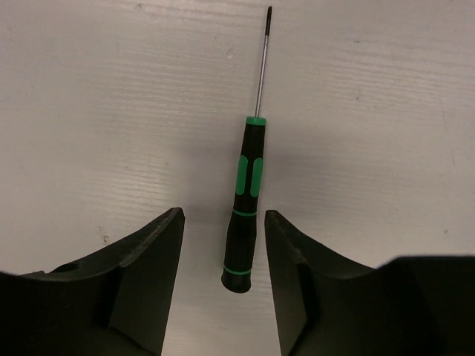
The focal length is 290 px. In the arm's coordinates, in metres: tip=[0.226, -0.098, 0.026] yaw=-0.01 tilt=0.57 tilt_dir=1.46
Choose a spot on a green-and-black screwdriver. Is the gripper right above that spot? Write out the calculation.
Green-and-black screwdriver: at (246, 209)
Going straight down, the gripper lands at: (223, 204)
Gap right in the picture ≈ 0.011 m
Gap up in the picture ≈ 0.001 m
Picture right, in the arm's axes = (cos(yaw), sin(yaw)) = (cos(-0.01), sin(-0.01)) = (1.000, -0.010)
Picture up, in the arm's axes = (-sin(yaw), cos(yaw)) = (0.010, 1.000)
Move = gap right × picture right + gap up × picture up = 0.011 × (1.000, -0.010) + 0.001 × (0.010, 1.000) = (0.011, 0.001) m
New position = tip + move = (0.226, -0.098) + (0.011, 0.001) = (0.237, -0.097) m
Length of the move = √(0.011² + 0.001²) = 0.011 m
Lined up (within 0.02 m)? 0.011 < 0.02, so yes
